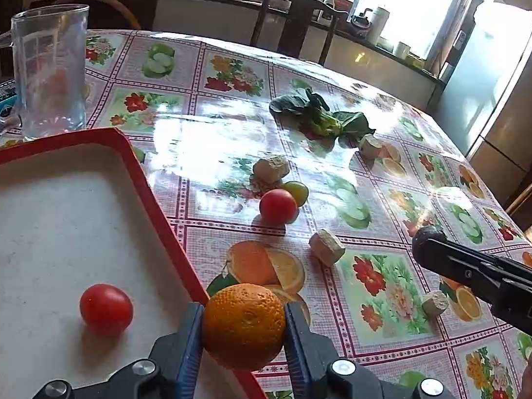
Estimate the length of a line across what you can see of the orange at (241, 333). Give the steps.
Physical size ~ 3.3 cm
Edges: (237, 368), (248, 283)
Size in pixels = sqrt((248 - 237)**2 + (368 - 283)**2) = 86 px
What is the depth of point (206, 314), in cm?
10.9
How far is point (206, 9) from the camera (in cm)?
122.6
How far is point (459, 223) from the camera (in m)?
0.381
